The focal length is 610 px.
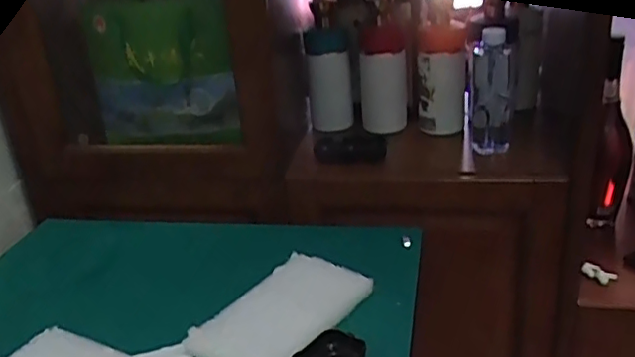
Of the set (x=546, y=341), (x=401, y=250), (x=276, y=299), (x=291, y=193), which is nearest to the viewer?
(x=276, y=299)

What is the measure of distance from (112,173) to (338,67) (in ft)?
1.469

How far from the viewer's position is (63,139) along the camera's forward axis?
1023 mm

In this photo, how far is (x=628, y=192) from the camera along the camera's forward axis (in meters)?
1.084

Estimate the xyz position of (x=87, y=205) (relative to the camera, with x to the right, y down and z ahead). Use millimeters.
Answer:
(-403, 48, 1075)

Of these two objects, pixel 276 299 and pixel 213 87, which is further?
pixel 213 87

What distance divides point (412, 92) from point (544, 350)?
511 mm

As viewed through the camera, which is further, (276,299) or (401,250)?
(401,250)

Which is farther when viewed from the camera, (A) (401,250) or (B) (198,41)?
(B) (198,41)

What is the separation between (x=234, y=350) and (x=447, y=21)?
2.258ft

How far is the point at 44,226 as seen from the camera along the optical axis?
0.940 meters

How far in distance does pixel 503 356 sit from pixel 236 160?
0.587 metres

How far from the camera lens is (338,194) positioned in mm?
987

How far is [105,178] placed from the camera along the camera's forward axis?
1.043 metres

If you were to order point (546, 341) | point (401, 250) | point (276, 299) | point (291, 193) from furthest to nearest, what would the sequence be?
point (546, 341)
point (291, 193)
point (401, 250)
point (276, 299)

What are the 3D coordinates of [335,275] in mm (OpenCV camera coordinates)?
(23, 119, 754)

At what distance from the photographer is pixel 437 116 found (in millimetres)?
1100

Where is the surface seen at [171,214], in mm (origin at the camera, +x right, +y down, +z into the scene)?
(-256, 63, 1070)

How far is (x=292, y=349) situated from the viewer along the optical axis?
64.1cm

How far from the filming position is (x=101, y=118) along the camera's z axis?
43.11 inches

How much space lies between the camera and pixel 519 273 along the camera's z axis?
0.994m

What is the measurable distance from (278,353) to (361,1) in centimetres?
73.1

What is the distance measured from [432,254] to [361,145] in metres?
0.215
